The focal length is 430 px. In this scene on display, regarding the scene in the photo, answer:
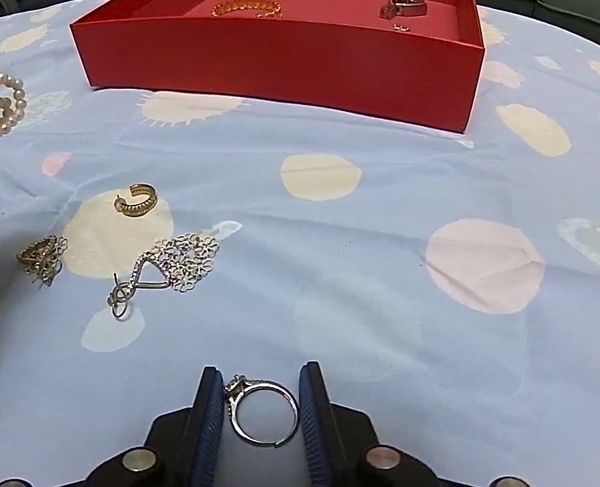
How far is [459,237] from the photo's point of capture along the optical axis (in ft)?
0.528

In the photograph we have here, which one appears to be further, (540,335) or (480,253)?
(480,253)

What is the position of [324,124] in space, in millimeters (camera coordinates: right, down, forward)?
(13, -60, 211)

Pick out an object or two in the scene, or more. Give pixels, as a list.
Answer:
- ring [263, 407]
- hoop earring [137, 199]
- silver necklace [175, 264]

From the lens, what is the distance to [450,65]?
0.181 m

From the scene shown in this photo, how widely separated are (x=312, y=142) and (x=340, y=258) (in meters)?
0.070

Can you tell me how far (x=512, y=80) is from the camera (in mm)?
250

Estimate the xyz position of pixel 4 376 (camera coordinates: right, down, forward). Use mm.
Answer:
(-106, 48, 124)

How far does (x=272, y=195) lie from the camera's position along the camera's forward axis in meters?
0.178

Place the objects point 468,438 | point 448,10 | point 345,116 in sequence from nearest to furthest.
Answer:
point 468,438 → point 345,116 → point 448,10

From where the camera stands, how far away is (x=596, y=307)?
0.138 m

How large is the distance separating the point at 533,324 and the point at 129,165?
0.189 metres

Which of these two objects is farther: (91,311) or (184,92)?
(184,92)

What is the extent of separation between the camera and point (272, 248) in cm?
15.9

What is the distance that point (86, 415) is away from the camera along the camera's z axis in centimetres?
11.7

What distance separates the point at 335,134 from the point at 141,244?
105 mm

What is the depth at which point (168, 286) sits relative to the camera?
0.150 meters

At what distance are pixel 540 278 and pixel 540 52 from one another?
243 mm
